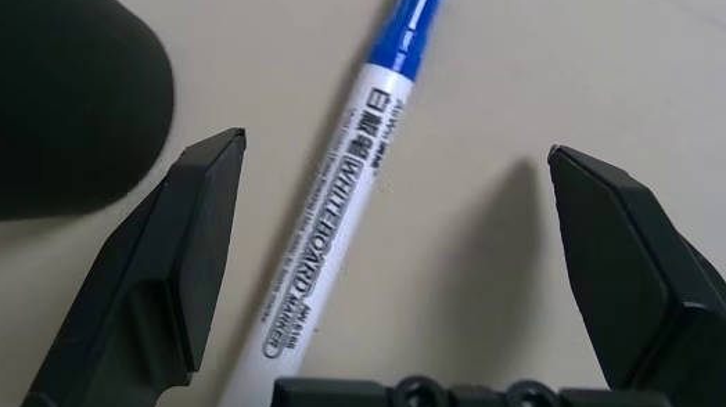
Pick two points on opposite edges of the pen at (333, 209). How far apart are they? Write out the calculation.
Actual size ≈ 1.4 cm
Edge pixels: (307, 198), (358, 220)
Size in the image = √((358 − 307)² + (220 − 198)²) = 56 px
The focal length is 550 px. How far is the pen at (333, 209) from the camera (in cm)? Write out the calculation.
Distance = focal length × actual size ÷ size in the image = 550 × 1.4 ÷ 56 = 13.8 cm
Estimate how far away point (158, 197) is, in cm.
8.8
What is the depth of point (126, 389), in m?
0.071
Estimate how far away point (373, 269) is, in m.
0.139
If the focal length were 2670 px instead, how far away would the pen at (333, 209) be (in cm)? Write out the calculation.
Distance = focal length × actual size ÷ size in the image = 2670 × 1.4 ÷ 56 = 66.7 cm
